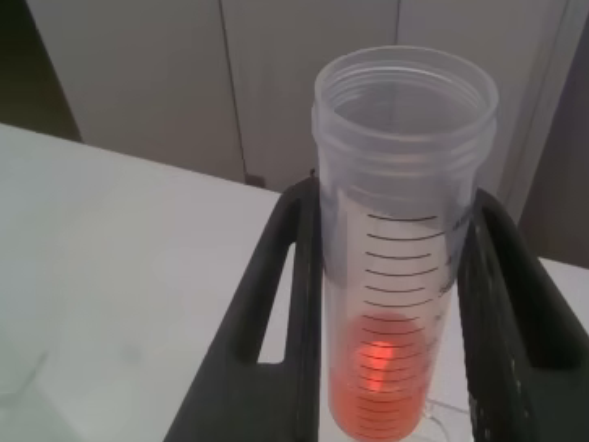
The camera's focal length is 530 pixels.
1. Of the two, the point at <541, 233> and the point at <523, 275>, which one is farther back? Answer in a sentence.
Comparing how far the point at <541, 233> and the point at <523, 275> are from the camera, the farther is the point at <541, 233>.
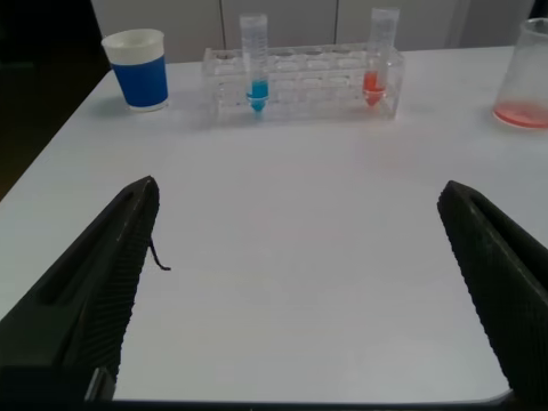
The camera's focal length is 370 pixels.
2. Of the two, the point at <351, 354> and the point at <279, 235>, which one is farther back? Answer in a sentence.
Comparing how far the point at <351, 354> and the point at <279, 235> are from the camera, the farther is the point at <279, 235>.
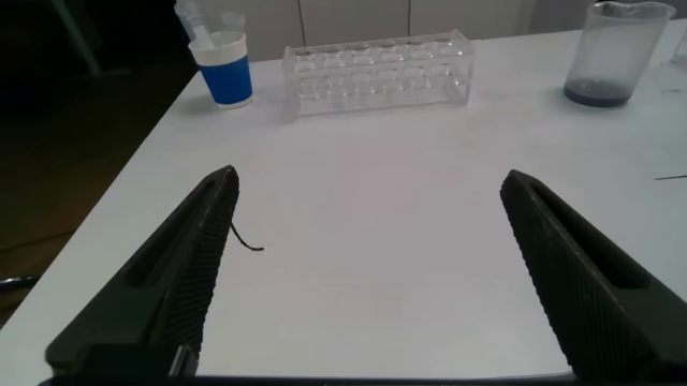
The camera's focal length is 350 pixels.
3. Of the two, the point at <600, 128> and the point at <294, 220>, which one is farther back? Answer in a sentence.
Comparing how far the point at <600, 128> and the point at <294, 220> are from the camera, the farther is the point at <600, 128>.
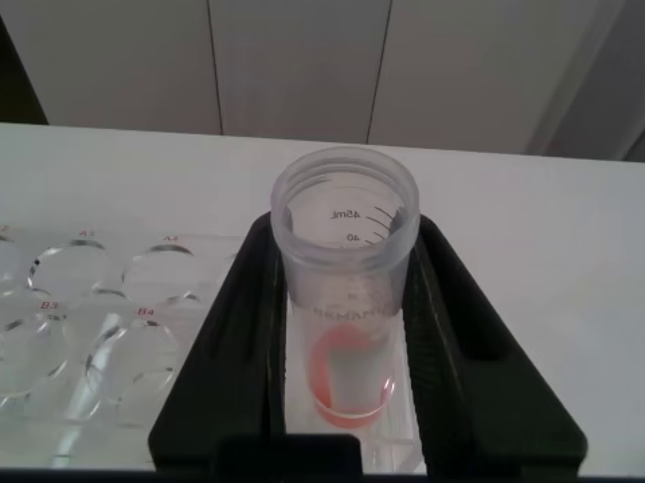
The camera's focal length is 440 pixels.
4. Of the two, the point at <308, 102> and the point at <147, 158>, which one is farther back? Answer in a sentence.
Comparing how far the point at <308, 102> and the point at <147, 158> are from the camera, the farther is the point at <308, 102>.
